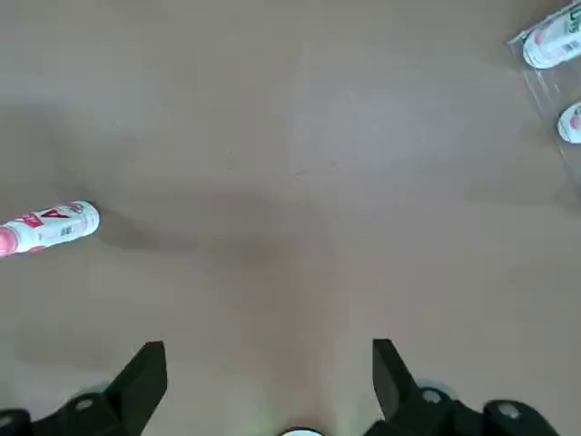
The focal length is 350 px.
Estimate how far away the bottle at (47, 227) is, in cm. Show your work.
Physical size ≈ 5.9 cm
Edges: (42, 209), (52, 245)
Size in the image = √((52 - 42)² + (245 - 209)²) = 37 px
Depth = focal length × physical size / size in the image = 350 × 5.9 / 37 = 55.8 cm
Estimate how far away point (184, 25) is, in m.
0.596
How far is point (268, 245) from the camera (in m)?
0.658
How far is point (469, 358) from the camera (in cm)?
67.6
